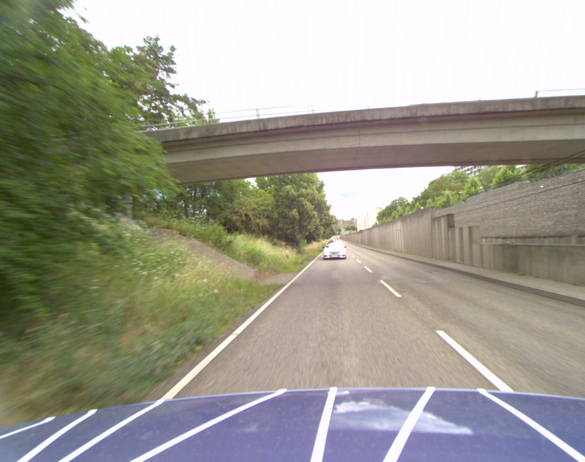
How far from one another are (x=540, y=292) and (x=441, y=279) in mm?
3923

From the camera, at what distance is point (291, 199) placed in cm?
2713

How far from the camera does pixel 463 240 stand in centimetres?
1257

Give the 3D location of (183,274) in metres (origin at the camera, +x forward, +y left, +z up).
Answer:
(7.64, 2.63, -1.09)

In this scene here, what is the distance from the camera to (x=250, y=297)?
360 inches

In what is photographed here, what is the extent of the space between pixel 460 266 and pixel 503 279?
4.37 metres

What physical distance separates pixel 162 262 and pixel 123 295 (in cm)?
250

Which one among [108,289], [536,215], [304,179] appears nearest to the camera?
[108,289]

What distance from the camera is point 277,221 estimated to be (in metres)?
27.4

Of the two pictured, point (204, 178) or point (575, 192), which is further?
point (575, 192)

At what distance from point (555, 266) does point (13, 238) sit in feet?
36.0

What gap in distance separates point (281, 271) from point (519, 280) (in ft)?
35.4

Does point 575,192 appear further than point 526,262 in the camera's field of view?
Yes

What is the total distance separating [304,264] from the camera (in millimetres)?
19313

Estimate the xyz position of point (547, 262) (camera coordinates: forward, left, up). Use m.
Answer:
(7.23, -7.29, -0.90)

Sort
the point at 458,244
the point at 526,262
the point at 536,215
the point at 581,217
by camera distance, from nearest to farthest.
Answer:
the point at 526,262 → the point at 458,244 → the point at 581,217 → the point at 536,215

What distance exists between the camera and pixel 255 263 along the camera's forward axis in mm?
16530

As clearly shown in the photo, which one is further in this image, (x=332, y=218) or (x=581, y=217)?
(x=332, y=218)

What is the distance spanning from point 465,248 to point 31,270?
1409cm

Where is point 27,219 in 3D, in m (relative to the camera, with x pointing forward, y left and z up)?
(4.05, 3.17, 0.12)

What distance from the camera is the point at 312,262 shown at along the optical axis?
71.9 feet

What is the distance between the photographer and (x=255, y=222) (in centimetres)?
2528

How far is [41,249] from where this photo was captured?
452cm
